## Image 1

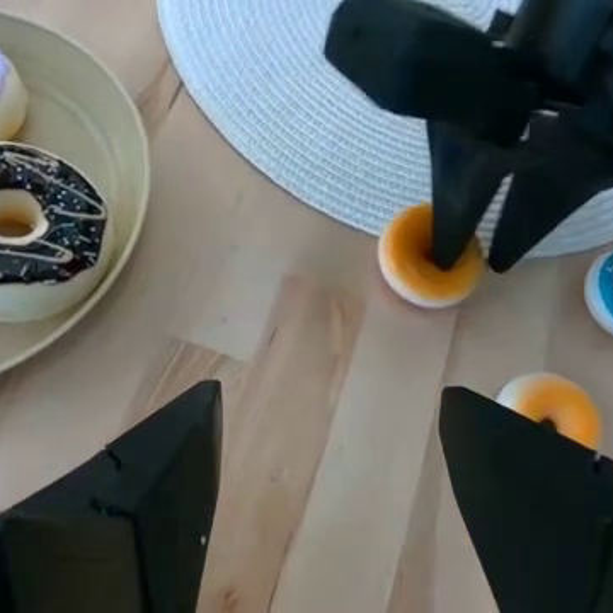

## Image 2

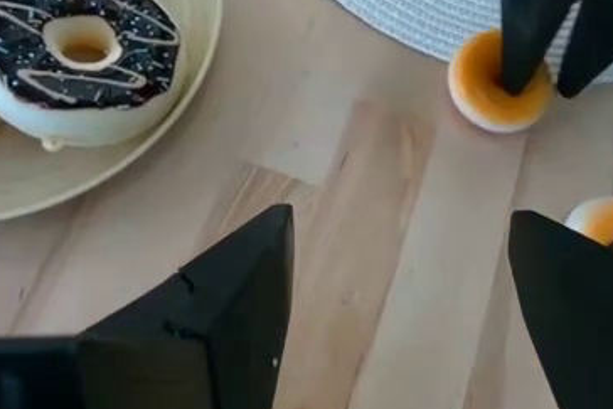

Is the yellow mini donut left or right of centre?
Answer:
Right
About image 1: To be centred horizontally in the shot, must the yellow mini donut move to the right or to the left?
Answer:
Left
